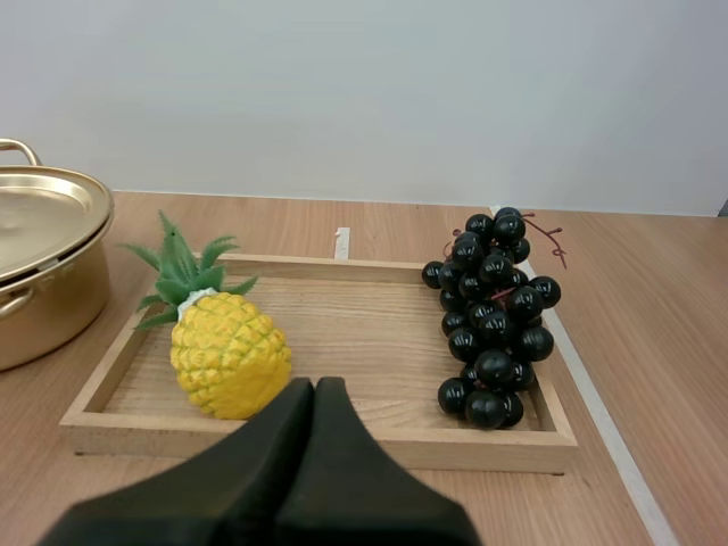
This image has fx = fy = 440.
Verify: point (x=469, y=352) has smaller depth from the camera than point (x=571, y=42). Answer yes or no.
yes
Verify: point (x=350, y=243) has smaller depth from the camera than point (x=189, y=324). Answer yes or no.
no
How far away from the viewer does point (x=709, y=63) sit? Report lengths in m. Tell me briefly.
Approximately 0.399 metres.
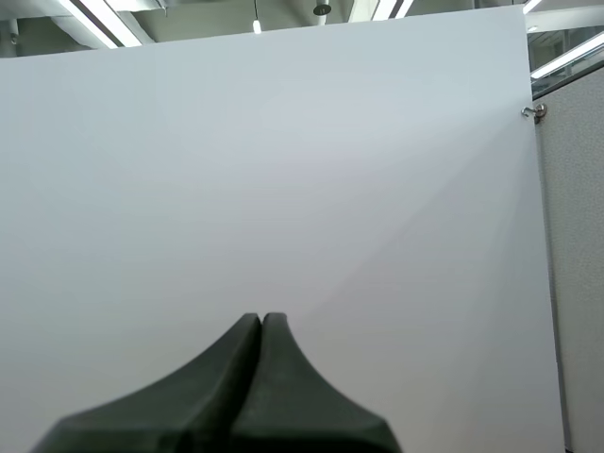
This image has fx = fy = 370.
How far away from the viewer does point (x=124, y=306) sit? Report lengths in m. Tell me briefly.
Approximately 0.586 metres.
